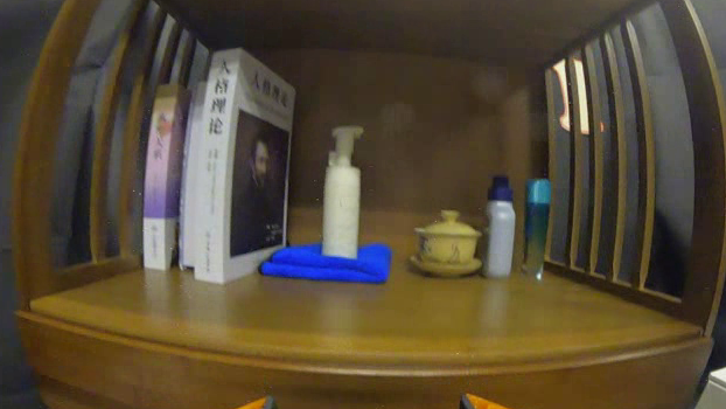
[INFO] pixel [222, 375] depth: 186 mm
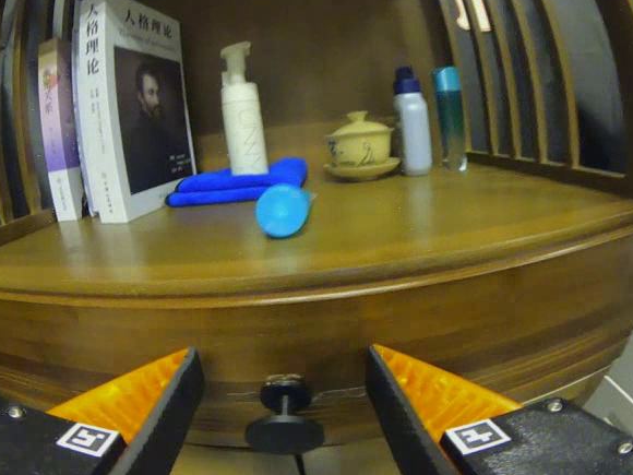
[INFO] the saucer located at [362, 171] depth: 370 mm
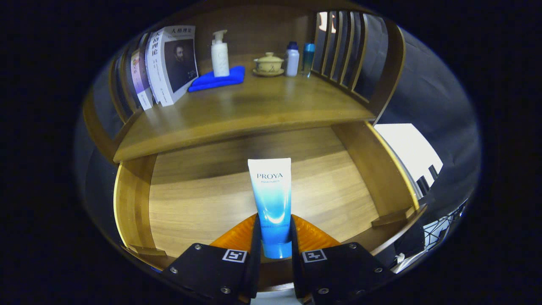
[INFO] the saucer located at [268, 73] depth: 293 mm
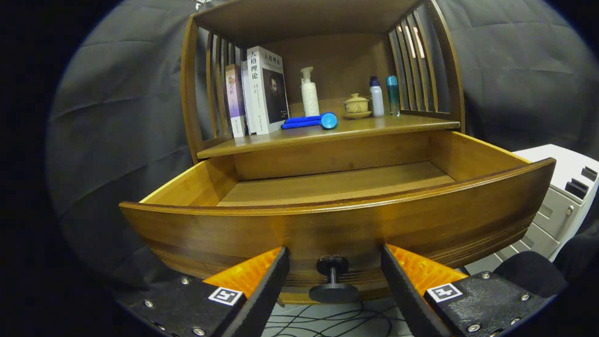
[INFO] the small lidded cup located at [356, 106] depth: 506 mm
